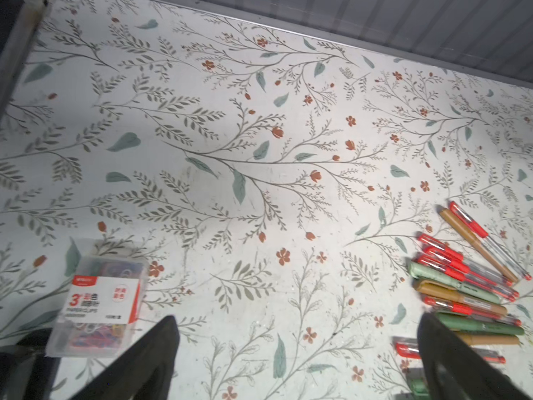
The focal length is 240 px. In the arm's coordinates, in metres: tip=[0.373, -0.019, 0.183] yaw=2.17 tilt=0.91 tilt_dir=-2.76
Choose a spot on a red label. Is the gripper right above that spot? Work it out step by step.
Red label: pixel (84, 281)
Spot straight below the gripper: (253, 311)
Error right in the picture ≈ -0.139 m
Error up in the picture ≈ 0.023 m
Picture right, in the arm's axes = (cos(yaw), sin(yaw)) = (cos(2.17), sin(2.17)) = (-0.564, 0.826)
Picture up, in the arm's axes = (-sin(yaw), cos(yaw)) = (-0.826, -0.564)
Move = error right × picture right + error up × picture up = -0.139 × (-0.564, 0.826) + 0.023 × (-0.826, -0.564) = (0.059, -0.128) m
Target = tip + move = (0.373, -0.019) + (0.059, -0.128) = (0.432, -0.147) m
Length of the move = √(0.059² + (-0.128)²) = 0.141 m
Lined up (within 0.02 m)? 0.141 ≥ 0.02, so no
